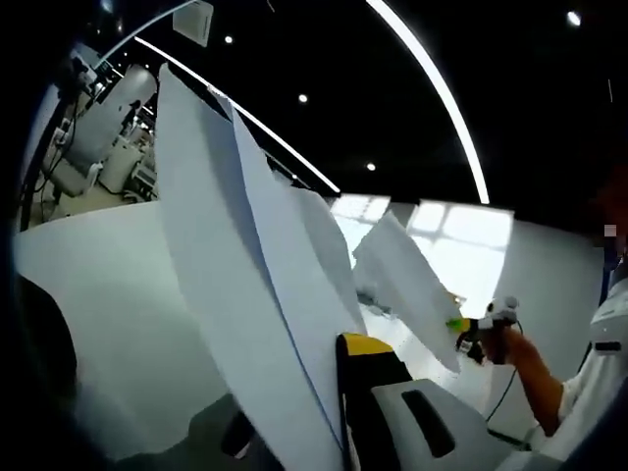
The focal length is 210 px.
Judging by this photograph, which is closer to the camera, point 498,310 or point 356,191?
point 498,310

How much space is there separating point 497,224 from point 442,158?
4.061ft

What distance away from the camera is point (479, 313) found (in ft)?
6.193

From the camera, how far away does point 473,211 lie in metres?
2.594

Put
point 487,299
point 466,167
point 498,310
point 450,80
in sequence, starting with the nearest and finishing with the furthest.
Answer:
point 498,310, point 450,80, point 487,299, point 466,167

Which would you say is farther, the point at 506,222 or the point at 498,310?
the point at 506,222

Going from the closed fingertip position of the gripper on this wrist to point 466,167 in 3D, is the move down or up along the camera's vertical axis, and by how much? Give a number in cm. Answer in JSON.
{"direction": "up", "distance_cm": 102.6}

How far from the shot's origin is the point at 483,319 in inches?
12.11

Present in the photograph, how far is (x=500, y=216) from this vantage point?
2198mm

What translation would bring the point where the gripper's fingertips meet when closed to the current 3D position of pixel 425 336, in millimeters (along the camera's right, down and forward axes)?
(176, 137, 204)

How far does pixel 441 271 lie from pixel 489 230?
3.046ft

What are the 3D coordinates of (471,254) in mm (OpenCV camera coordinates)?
(1878, 248, 2339)

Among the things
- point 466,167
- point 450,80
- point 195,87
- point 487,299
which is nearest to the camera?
point 450,80

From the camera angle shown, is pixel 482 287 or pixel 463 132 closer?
pixel 463 132

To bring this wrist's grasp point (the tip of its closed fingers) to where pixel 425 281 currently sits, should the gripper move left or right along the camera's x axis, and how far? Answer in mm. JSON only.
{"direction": "right", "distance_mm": 181}

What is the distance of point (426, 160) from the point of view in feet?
9.163

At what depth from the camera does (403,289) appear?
35.4 centimetres

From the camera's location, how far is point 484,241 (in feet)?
7.441

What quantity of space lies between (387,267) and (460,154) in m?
2.763

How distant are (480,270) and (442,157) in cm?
165.8

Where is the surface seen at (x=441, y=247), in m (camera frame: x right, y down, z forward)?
(1.590, 0.168, 2.743)

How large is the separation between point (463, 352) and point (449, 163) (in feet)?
8.269

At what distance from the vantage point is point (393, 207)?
382.3 centimetres

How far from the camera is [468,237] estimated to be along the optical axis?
2.476 metres

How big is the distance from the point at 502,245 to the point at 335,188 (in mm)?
3824

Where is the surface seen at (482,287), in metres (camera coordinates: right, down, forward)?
(1.858, 0.630, 2.022)

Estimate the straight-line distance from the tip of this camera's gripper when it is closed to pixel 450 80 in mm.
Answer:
2446
